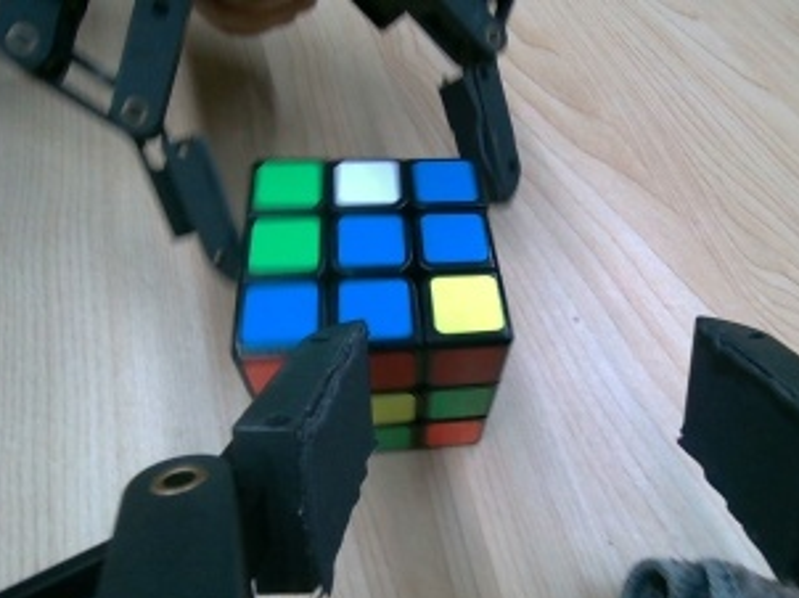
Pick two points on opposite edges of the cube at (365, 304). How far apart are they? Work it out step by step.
Actual span ≈ 5.4 cm
Endpoints: (239, 304), (506, 304)
Span in the image = 506 - 239 = 267 px
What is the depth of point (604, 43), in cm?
28.9
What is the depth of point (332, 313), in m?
0.099
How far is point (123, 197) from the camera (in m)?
0.198
